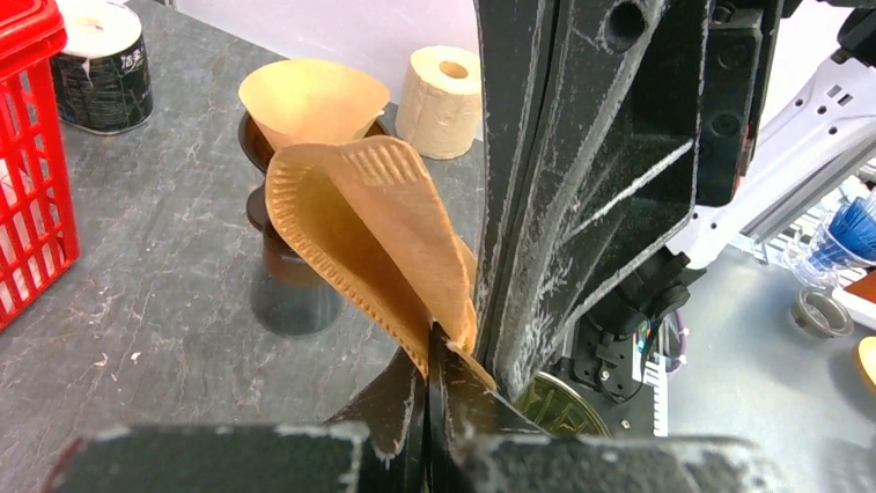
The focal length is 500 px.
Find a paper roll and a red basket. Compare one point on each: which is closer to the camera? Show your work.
Paper roll: pixel (440, 110), depth: about 63.6 cm
Red basket: pixel (7, 232), depth: about 35.7 cm
Depths: 35.7 < 63.6
Closer to the camera: red basket
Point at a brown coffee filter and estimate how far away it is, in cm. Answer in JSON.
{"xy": [314, 100], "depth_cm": 36.9}
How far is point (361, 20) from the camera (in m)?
0.731
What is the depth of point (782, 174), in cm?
40.7
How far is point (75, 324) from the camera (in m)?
0.429
